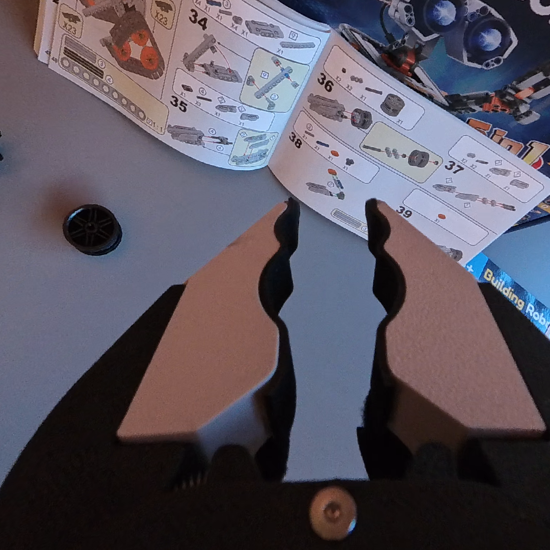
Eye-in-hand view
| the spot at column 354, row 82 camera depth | 0.230 m |
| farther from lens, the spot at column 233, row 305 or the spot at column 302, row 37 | the spot at column 302, row 37 |
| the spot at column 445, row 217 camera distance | 0.281 m |
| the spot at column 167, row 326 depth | 0.089 m |
